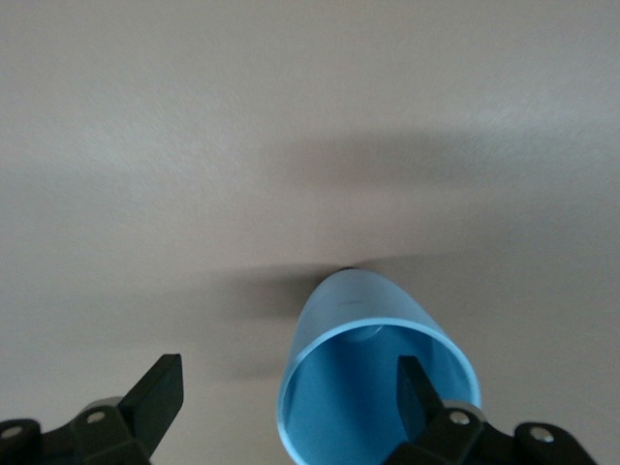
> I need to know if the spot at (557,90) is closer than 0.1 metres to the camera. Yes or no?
No.
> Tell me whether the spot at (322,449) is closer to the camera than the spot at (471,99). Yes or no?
Yes.
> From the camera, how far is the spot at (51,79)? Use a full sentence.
Looking through the camera, the spot at (51,79) is about 0.21 metres away.
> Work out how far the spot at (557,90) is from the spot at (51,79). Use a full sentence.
The straight-line distance between the spot at (557,90) and the spot at (51,79) is 0.28 metres.
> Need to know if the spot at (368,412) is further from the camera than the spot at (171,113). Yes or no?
No.
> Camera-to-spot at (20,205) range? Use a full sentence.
The range from the camera to the spot at (20,205) is 0.22 metres.
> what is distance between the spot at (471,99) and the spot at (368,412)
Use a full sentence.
Taking depth into account, the spot at (471,99) and the spot at (368,412) are 0.18 metres apart.
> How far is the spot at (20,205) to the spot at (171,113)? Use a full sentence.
The distance separating the spot at (20,205) and the spot at (171,113) is roughly 0.11 metres.
